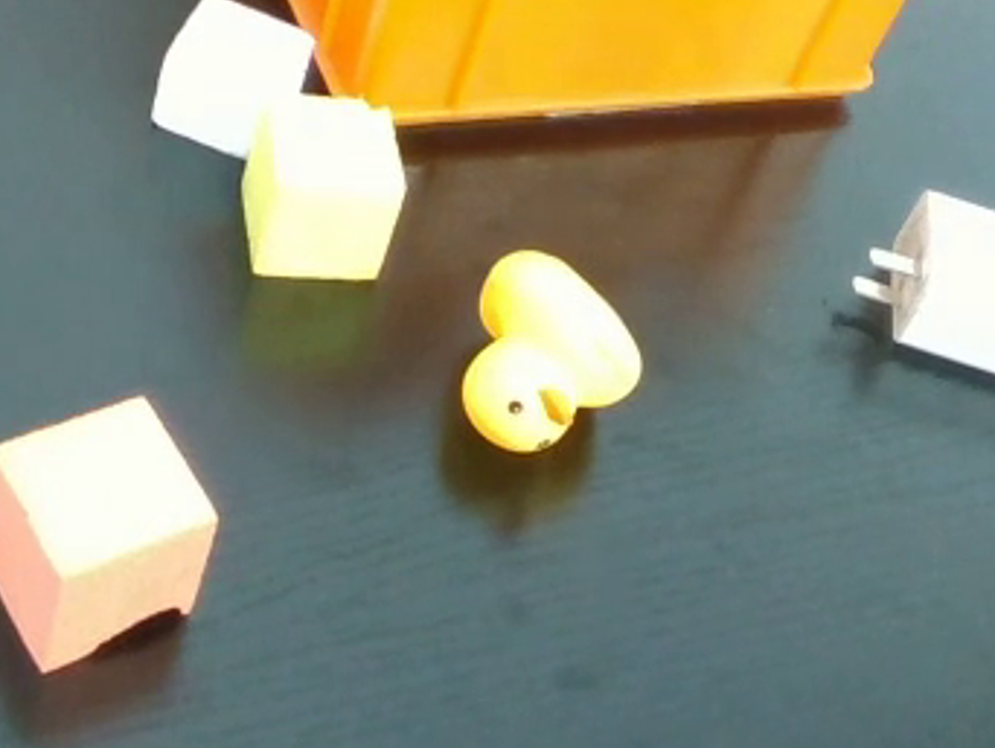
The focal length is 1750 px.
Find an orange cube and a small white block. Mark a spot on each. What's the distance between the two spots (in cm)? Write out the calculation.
Orange cube: pixel (97, 519), depth ≈ 37.8 cm
Small white block: pixel (234, 65), depth ≈ 53.3 cm
Gap across the image ≈ 10.6 cm
Depth gap = 53.3 − 37.8 = 15.5 cm
Distance = √(gap across the image² + depth gap²) = √(10.6² + 15.5²) = 18.8 cm
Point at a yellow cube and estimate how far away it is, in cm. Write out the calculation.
Position in the image: (324, 176)
Edges: (325, 100), (325, 277)
Size in pixels = 277 − 100 = 177 px
Physical size ≈ 5.1 cm
Depth = focal length × physical size ÷ size in pixels = 1750 × 5.1 ÷ 177 = 50.4 cm
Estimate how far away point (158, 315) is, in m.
0.481
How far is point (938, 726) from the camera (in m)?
0.439
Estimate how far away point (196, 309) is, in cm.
48.6
